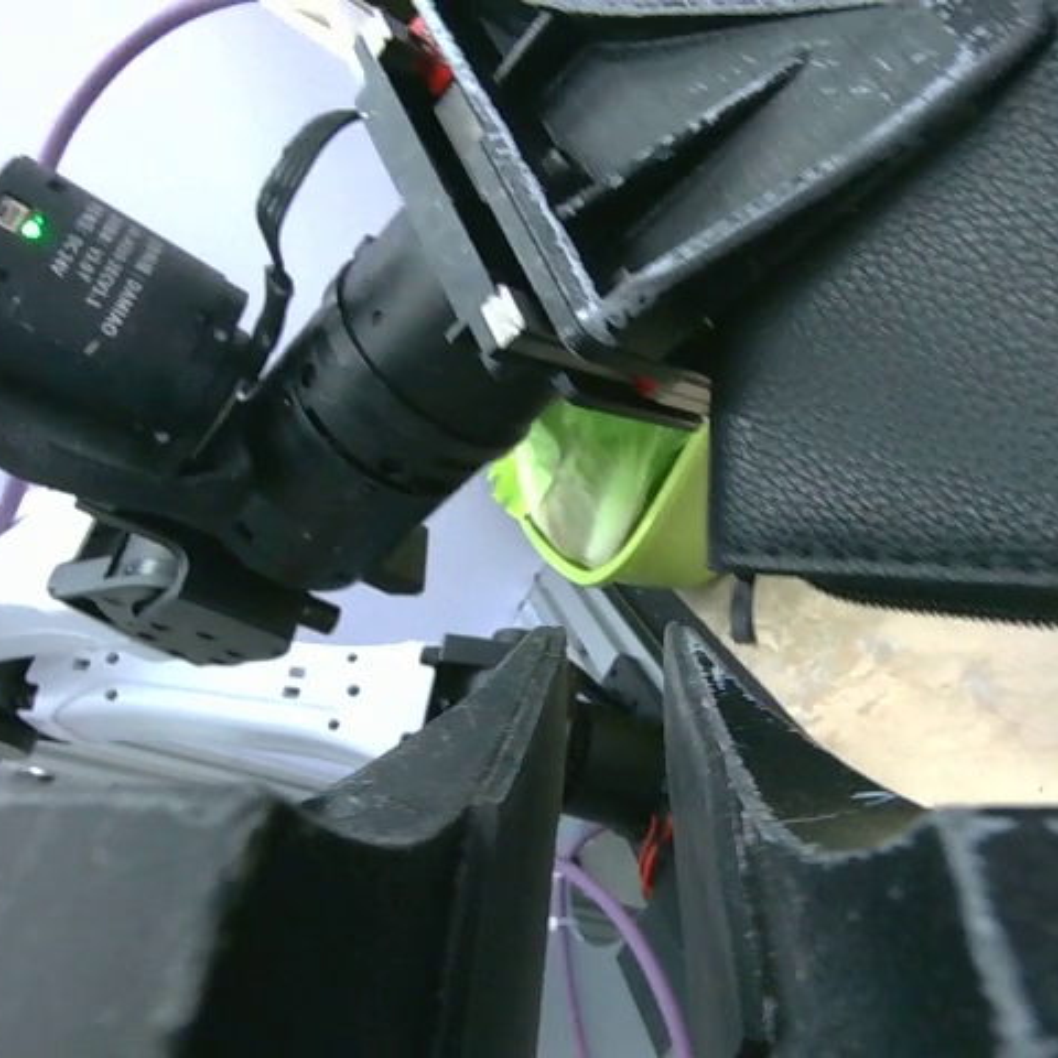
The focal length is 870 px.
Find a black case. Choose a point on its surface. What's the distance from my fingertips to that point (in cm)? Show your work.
Where the fingertips would meet: at (611, 647), depth ~ 14.9 cm
Black case: at (1021, 397), depth ~ 13.1 cm
Forward = object depth - fingertip depth = 13.1 - 14.9 = -1.8 cm
Right of the fingertips ~ 6.3 cm
Down from the fingertips ~ -4.0 cm
Total distance = sqrt(forward**2 + right**2 + down**2) = sqrt((-1.8)**2 + 6.3**2 + (-4.0)**2) = 7.7 cm
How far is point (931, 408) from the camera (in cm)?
13.9
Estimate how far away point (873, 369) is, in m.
0.144
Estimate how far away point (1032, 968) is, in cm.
3.0
